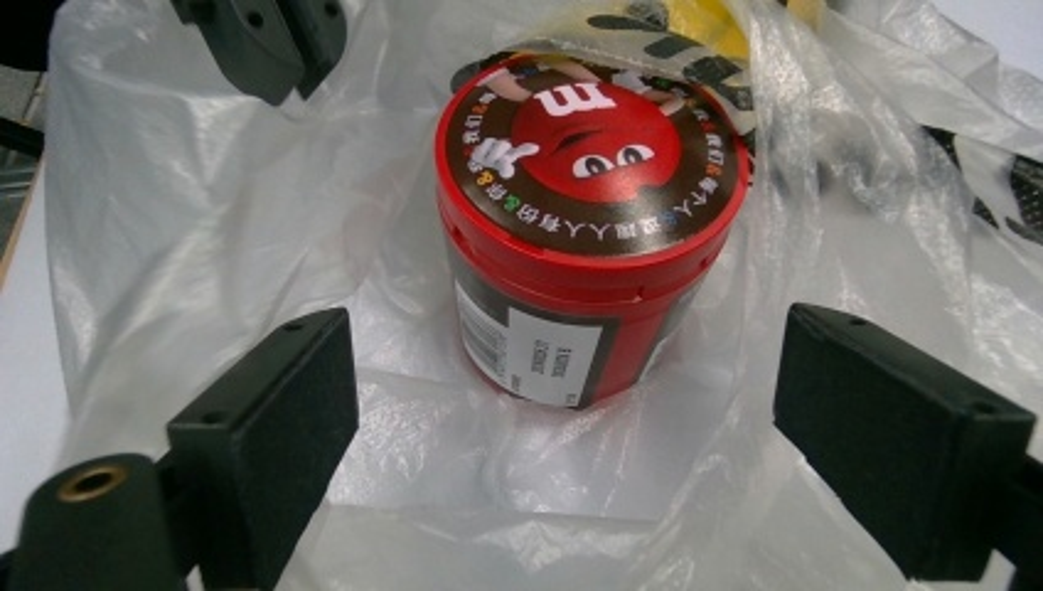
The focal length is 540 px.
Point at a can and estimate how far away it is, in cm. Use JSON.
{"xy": [591, 161], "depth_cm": 10.5}
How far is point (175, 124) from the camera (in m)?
0.212
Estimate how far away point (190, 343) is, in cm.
16.2
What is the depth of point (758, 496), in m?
0.143
